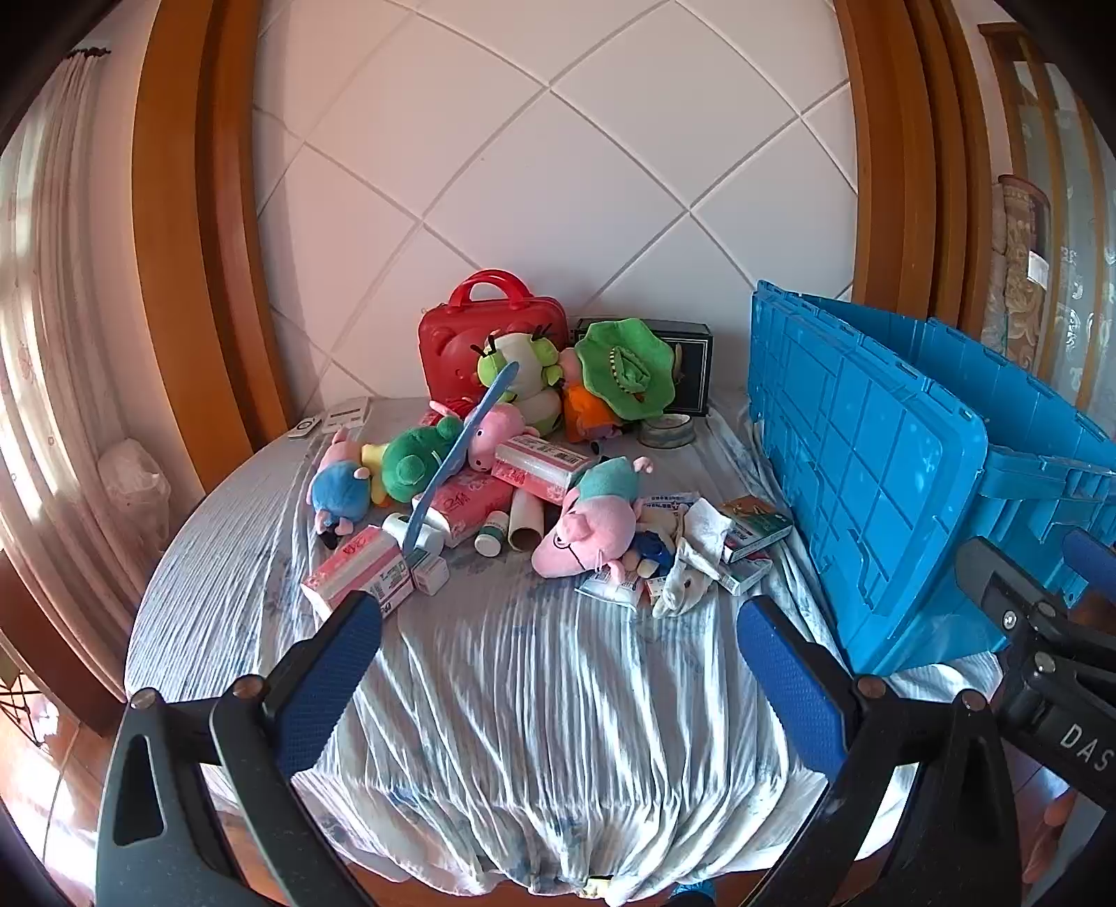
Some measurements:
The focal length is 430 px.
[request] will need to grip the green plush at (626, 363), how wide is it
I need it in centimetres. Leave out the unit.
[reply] 20.7
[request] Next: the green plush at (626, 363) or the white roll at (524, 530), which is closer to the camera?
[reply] white roll
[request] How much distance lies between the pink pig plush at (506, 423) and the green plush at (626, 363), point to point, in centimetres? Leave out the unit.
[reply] 28.3
